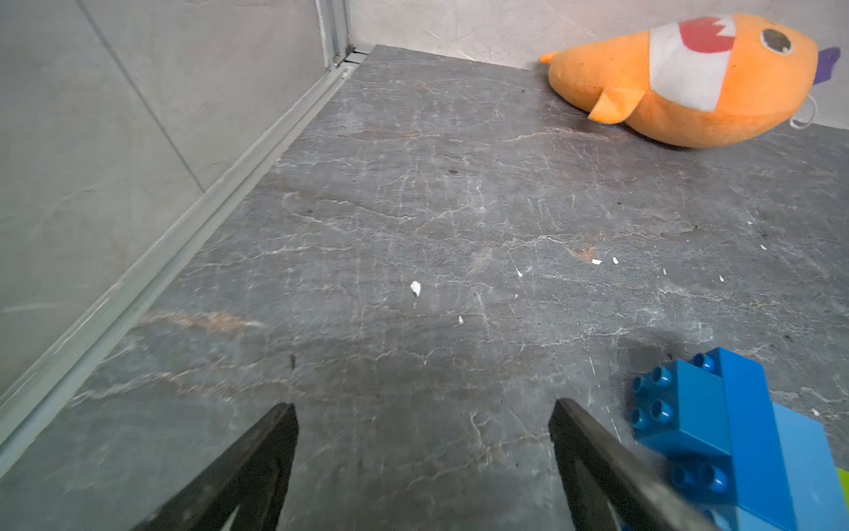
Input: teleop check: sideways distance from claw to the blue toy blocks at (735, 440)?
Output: Right: 13.2 cm
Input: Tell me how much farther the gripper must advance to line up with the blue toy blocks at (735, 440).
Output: Approximately 1.6 cm
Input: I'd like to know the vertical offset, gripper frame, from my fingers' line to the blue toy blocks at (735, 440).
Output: Down: 3.5 cm
